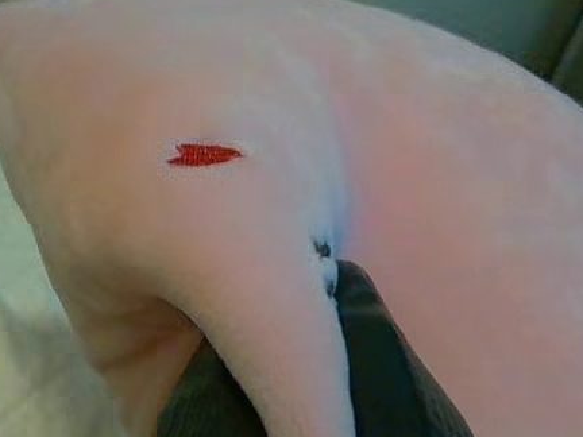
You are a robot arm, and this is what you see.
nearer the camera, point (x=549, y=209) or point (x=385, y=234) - Point (x=385, y=234)
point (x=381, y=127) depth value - 160mm
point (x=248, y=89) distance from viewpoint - 116mm
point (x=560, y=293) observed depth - 140mm
